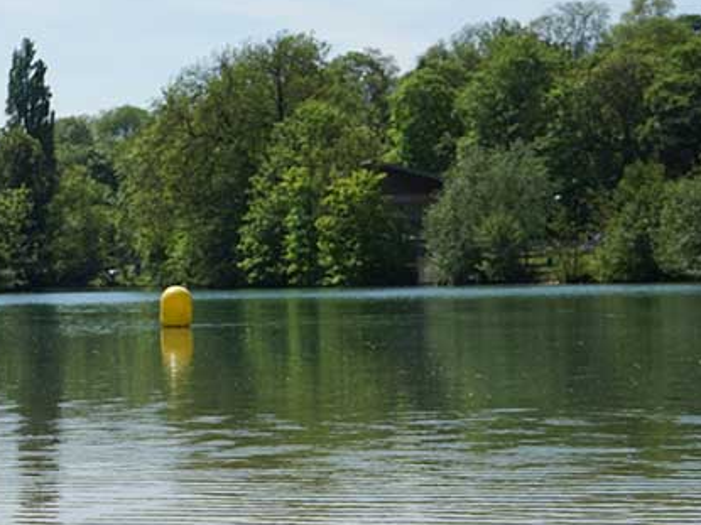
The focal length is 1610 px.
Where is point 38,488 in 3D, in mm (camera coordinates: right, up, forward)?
(-3320, -2407, 16890)

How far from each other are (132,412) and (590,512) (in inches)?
487

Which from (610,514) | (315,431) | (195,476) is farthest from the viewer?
(315,431)

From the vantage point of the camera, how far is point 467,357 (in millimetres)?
36546

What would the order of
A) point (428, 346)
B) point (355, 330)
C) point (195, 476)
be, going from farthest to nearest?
1. point (355, 330)
2. point (428, 346)
3. point (195, 476)

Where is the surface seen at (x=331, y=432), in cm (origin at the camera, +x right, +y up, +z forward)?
(-25, -232, 2192)

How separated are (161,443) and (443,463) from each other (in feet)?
14.8

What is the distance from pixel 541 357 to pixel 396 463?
1813cm

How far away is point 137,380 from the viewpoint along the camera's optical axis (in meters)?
32.6

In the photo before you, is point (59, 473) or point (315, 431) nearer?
point (59, 473)

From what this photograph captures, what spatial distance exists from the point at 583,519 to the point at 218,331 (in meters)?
39.3

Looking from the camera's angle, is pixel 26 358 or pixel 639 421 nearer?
pixel 639 421

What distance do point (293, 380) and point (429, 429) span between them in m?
9.40

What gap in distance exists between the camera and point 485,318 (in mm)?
56588

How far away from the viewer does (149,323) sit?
204 feet

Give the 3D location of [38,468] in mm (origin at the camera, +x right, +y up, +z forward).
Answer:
(-3671, -2422, 18682)

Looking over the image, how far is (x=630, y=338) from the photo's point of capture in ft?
141

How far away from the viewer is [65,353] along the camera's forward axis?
1672 inches

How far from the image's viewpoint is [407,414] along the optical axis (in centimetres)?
2416

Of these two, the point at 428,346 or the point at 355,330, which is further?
the point at 355,330

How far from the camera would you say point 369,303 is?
7751cm

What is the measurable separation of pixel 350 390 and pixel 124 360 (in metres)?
12.3

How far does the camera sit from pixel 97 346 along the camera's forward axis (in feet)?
150
